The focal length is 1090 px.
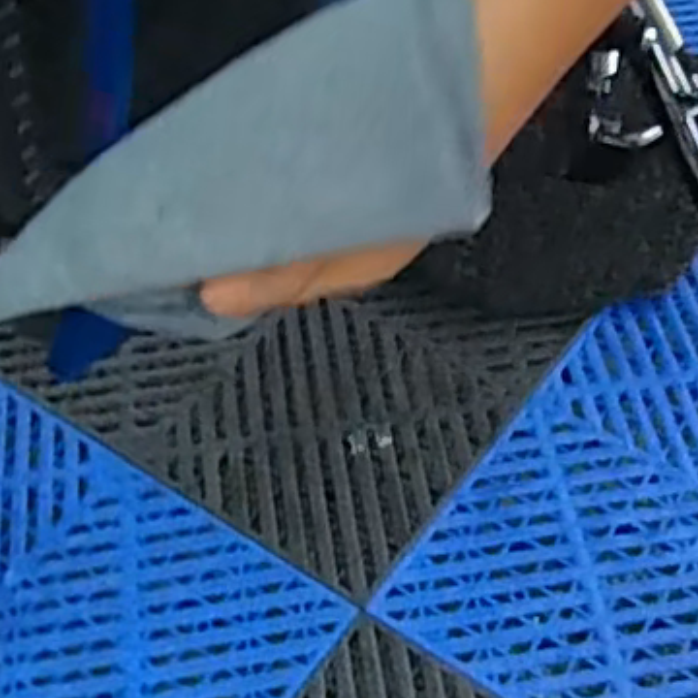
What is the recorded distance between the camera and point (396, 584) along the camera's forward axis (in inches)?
26.34

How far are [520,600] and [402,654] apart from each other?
8.0 centimetres

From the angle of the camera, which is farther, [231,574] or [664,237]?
[664,237]

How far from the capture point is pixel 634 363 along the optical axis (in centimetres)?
77.0

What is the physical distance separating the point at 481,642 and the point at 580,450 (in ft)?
0.510

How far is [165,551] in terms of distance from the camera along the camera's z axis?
0.701 metres

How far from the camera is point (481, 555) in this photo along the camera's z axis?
67.9 centimetres

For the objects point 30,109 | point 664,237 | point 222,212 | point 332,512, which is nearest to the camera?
point 222,212

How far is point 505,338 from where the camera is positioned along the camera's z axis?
31.09 inches

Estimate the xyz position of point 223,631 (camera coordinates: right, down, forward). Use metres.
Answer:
(-0.076, 0.172, 0.663)

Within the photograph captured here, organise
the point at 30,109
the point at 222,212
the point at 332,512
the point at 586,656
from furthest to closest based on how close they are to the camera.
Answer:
1. the point at 332,512
2. the point at 586,656
3. the point at 30,109
4. the point at 222,212

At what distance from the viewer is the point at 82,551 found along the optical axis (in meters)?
0.706

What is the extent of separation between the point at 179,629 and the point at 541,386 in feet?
0.967

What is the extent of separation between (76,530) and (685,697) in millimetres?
394

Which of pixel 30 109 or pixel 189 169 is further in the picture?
pixel 30 109

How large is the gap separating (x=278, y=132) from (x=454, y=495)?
1.277ft

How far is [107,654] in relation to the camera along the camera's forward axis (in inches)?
26.01

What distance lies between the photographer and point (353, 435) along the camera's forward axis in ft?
2.441

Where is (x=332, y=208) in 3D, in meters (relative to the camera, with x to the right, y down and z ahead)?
(-0.005, -0.047, 0.370)

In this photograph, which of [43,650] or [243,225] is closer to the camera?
[243,225]

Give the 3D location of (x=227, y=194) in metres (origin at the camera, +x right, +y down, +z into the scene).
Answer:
(-0.041, -0.052, 0.375)

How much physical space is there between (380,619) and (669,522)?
0.645ft

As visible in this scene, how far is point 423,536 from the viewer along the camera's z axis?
69.0 centimetres
